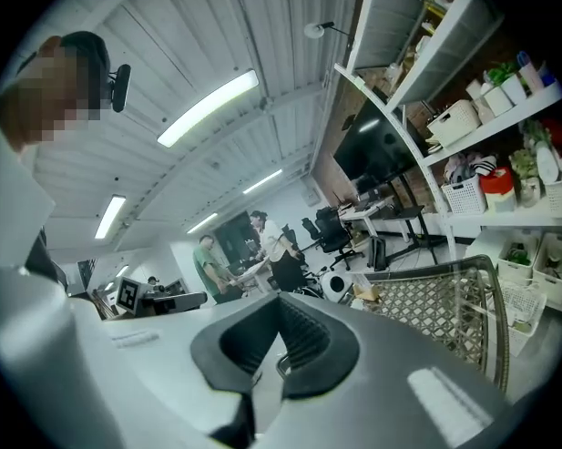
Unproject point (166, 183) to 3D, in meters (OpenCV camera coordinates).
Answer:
(-1.903, -0.680, 1.833)

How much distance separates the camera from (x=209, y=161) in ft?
7.440

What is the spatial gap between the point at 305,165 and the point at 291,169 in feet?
1.859

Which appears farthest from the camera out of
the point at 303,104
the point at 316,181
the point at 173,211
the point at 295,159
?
the point at 316,181

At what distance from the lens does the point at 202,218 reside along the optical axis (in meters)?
3.847

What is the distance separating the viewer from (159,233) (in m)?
3.233

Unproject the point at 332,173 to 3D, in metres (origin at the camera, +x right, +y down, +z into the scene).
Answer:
(1.375, -1.374, 3.448)

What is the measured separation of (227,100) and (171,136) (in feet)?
2.241

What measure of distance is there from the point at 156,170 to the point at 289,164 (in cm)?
310.4

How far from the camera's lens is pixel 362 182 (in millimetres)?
1619

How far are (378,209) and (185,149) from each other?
2.966 metres

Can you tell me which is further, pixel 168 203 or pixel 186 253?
pixel 186 253

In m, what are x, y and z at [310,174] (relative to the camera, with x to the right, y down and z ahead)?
(1.041, -1.788, 4.675)

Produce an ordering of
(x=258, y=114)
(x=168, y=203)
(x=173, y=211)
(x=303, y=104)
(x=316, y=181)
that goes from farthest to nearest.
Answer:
1. (x=316, y=181)
2. (x=173, y=211)
3. (x=168, y=203)
4. (x=303, y=104)
5. (x=258, y=114)

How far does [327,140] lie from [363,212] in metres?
1.937

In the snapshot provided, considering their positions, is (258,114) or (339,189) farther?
(339,189)

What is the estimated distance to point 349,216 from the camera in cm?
230.8

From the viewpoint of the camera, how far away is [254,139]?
7.766 ft

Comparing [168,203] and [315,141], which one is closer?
[168,203]

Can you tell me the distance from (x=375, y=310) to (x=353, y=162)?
1.675m

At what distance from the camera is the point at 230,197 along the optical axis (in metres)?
3.809

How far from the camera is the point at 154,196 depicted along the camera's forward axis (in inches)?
73.28

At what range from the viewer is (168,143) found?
1.105 metres
